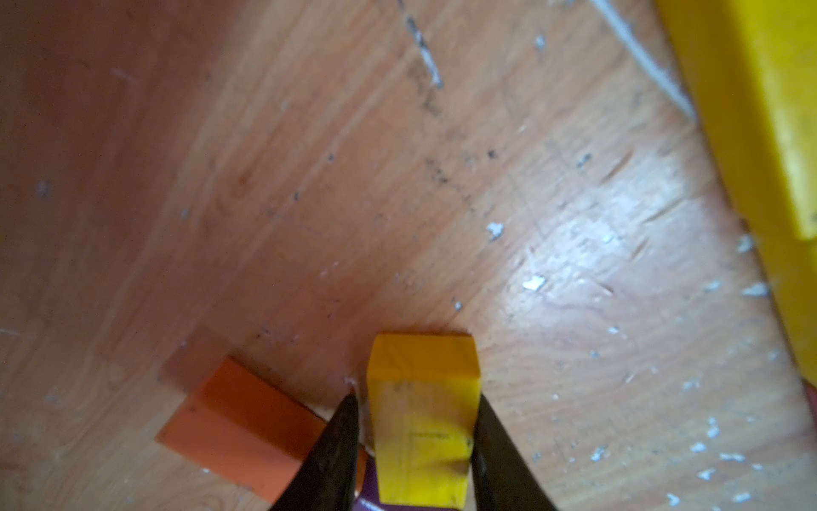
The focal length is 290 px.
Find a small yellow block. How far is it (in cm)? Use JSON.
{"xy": [424, 380], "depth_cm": 7.0}
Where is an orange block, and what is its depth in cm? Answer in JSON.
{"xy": [236, 428], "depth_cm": 8.2}
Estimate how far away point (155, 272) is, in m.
0.077
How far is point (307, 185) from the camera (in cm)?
6.5
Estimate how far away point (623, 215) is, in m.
0.064
